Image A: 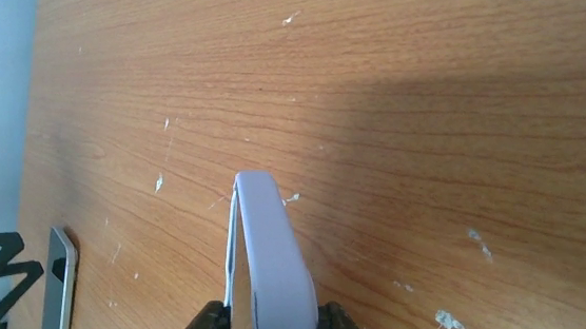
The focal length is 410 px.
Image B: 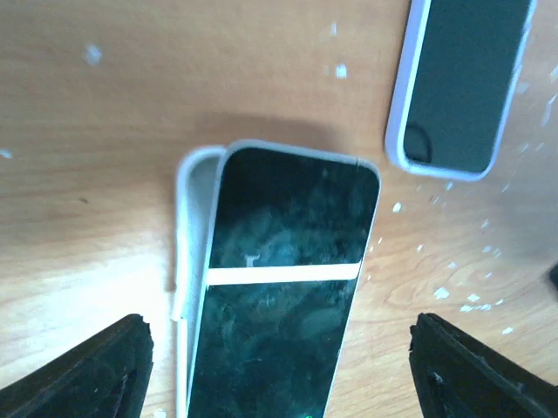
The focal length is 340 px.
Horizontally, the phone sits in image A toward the left.
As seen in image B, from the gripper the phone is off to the right.
